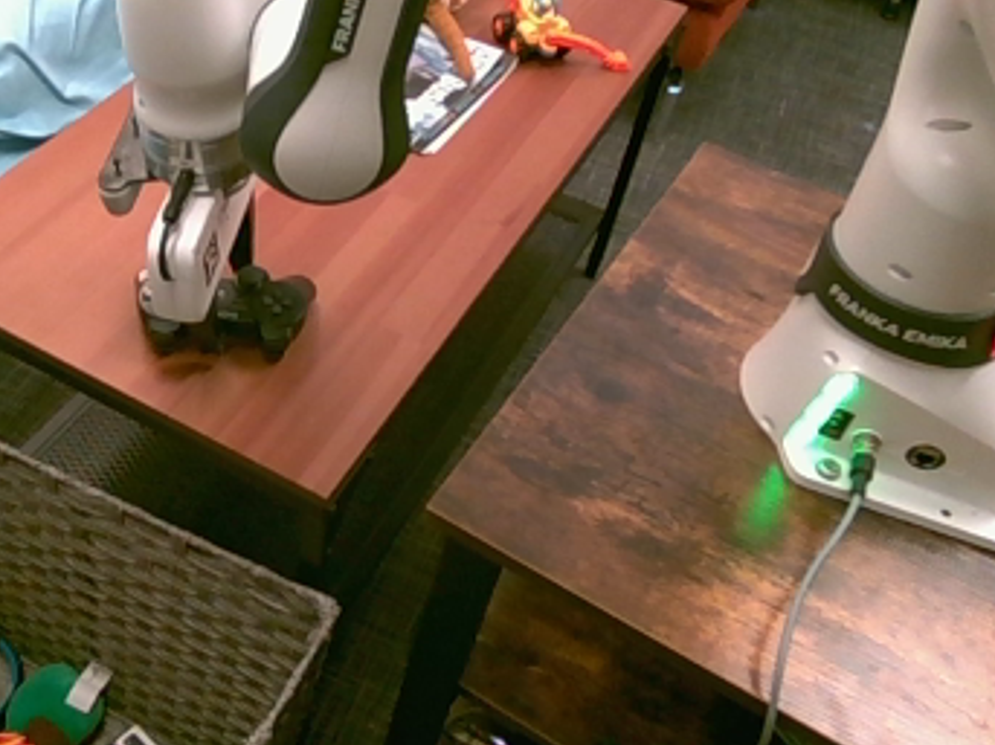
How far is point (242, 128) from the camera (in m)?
0.750
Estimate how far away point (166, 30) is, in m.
0.674
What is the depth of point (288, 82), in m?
0.626
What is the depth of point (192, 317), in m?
0.789
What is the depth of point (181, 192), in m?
0.756
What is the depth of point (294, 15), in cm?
66.8
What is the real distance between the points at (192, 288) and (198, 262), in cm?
1.8
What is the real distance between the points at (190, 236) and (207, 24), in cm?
14.4
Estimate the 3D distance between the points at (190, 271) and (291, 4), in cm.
18.8
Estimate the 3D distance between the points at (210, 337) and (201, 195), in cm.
14.3
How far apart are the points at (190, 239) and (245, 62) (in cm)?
12.1
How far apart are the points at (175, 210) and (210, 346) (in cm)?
17.4
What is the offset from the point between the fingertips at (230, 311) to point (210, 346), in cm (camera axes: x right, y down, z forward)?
-1.2, 2.9, -4.1
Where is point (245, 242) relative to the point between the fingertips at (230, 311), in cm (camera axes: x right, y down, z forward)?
1.3, -5.6, -1.0
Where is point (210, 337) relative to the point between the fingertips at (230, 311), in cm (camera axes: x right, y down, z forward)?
-1.1, 2.2, -5.5
